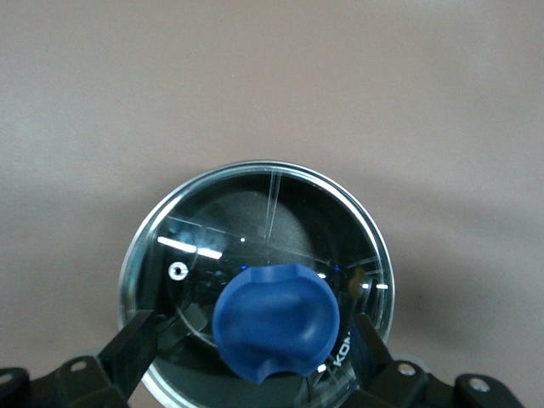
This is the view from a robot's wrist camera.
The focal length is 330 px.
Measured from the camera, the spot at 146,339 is 141 millimeters away.
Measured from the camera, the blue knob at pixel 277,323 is 162 millimeters away.
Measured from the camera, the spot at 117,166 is 276 millimeters away.
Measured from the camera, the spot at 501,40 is 328 millimeters away.
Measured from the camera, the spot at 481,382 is 95 millimeters away.
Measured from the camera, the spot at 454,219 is 318 millimeters away.
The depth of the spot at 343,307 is 236 millimeters.
